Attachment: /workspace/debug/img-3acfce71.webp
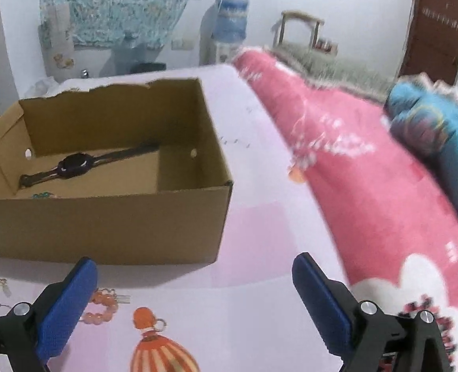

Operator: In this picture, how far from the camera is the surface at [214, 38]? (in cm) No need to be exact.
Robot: 166 cm
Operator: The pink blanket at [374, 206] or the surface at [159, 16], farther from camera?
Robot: the surface at [159, 16]
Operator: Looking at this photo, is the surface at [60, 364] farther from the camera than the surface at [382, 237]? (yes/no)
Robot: no
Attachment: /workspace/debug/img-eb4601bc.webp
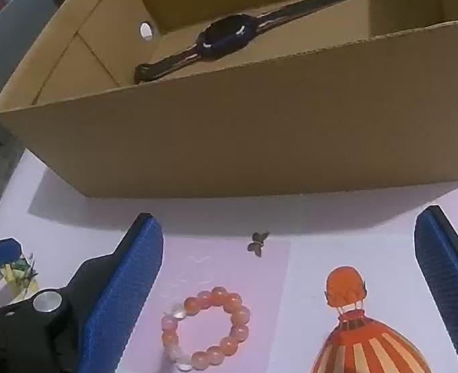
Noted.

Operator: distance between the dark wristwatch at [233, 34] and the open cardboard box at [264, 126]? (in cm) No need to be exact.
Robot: 19 cm
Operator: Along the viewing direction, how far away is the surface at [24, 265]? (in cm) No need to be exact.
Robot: 33 cm
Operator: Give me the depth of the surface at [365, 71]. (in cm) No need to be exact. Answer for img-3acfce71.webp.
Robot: 70 cm
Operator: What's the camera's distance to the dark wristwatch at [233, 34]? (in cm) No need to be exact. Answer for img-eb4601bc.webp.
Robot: 34 cm
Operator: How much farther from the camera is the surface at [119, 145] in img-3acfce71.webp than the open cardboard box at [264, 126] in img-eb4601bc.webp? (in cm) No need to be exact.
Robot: 17 cm
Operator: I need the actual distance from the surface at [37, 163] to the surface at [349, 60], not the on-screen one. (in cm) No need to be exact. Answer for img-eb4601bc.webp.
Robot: 36 cm
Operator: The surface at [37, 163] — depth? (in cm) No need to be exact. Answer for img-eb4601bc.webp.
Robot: 41 cm
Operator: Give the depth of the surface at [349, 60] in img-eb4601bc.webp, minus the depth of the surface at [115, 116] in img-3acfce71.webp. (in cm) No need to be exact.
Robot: -18 cm
